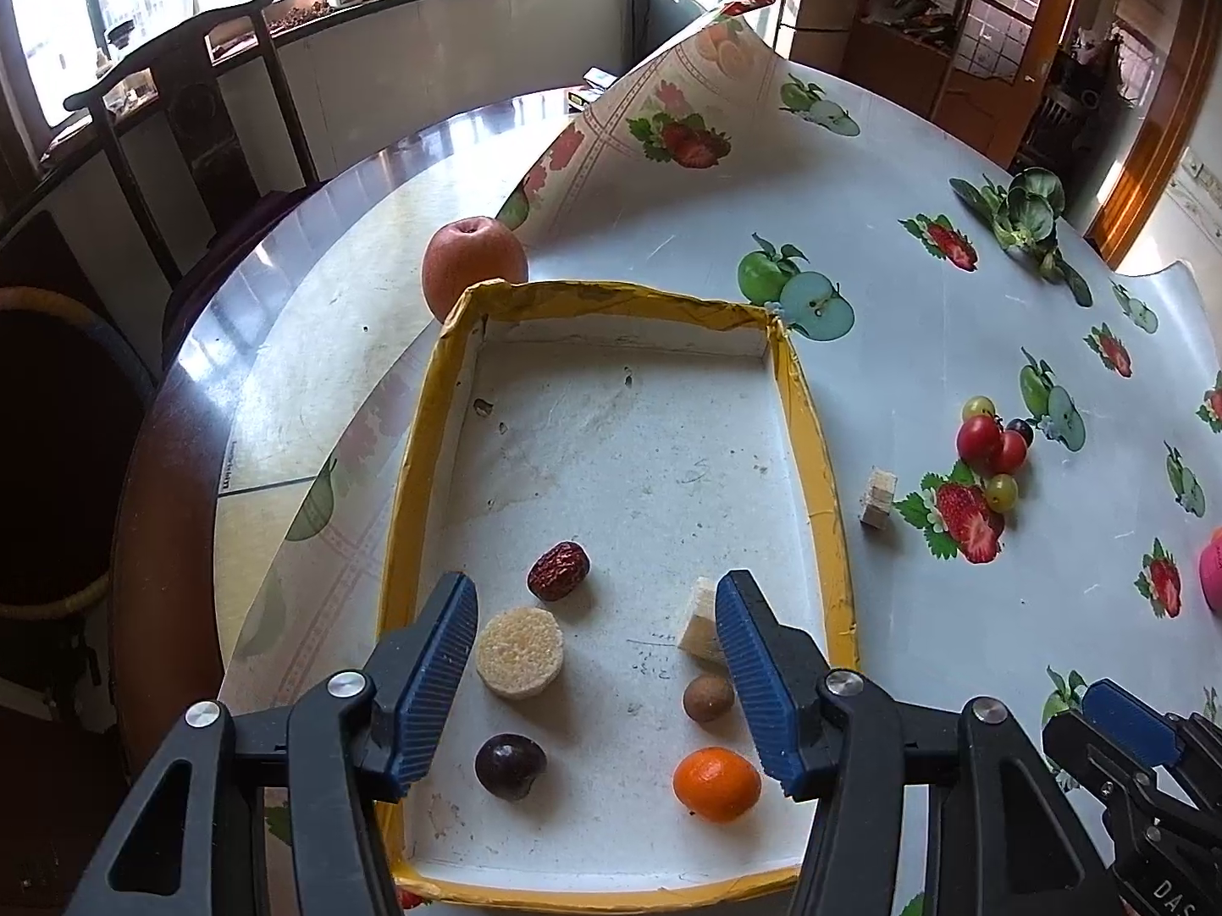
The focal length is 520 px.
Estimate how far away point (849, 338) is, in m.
0.33
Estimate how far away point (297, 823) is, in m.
0.04
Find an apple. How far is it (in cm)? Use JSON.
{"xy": [473, 264], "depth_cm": 28.6}
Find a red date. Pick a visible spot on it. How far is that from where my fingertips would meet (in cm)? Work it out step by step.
Where the fingertips would meet: pixel (594, 583), depth ≈ 13.1 cm
Red date: pixel (558, 569), depth ≈ 22.4 cm
Forward = object depth - fingertip depth = 22.4 - 13.1 = 9.3 cm
Right of the fingertips ≈ -1.6 cm
Down from the fingertips ≈ 1.9 cm
Straight-line distance = √(forward² + right² + down²) = √(9.3² + (-1.6)² + 1.9²) = 9.6 cm
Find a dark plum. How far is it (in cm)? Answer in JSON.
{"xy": [511, 766], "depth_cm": 17.3}
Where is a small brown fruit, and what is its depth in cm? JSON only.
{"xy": [710, 697], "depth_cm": 19.2}
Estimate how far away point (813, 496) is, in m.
0.24
